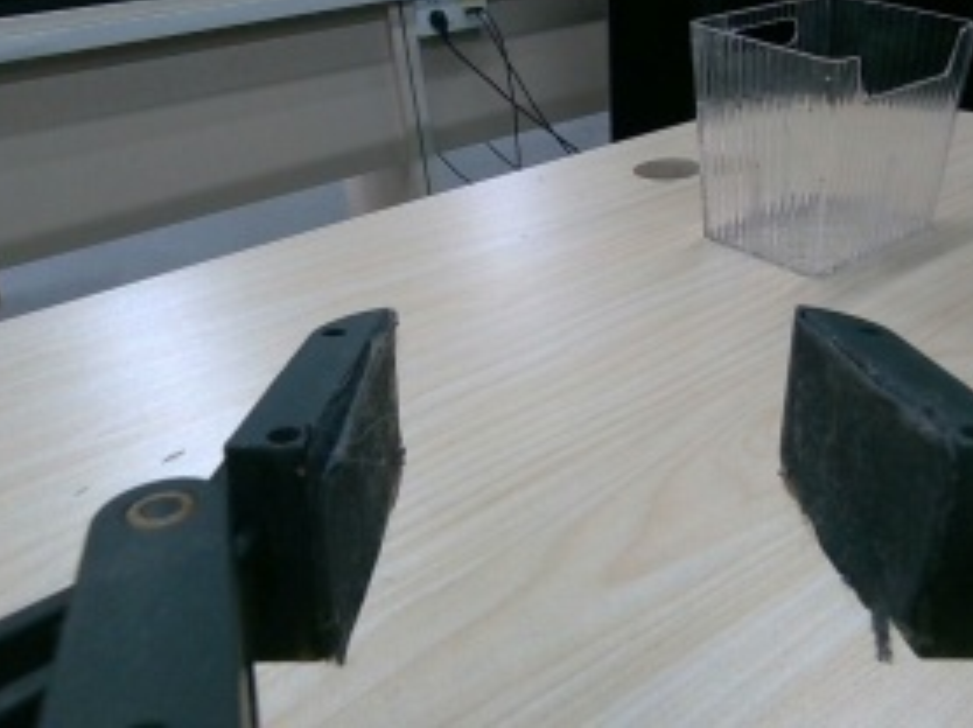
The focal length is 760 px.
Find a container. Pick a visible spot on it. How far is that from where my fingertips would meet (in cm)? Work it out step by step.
Where the fingertips would meet: pixel (596, 359), depth ~ 11.4 cm
Container: pixel (827, 134), depth ~ 33.3 cm
Forward = object depth - fingertip depth = 33.3 - 11.4 = 21.9 cm
Right of the fingertips ~ 12.0 cm
Down from the fingertips ~ -8.4 cm
Distance = sqrt(forward**2 + right**2 + down**2) = sqrt(21.9**2 + 12.0**2 + (-8.4)**2) = 26.3 cm
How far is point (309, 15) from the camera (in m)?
1.441
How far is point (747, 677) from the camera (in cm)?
18.7
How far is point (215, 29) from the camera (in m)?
1.360
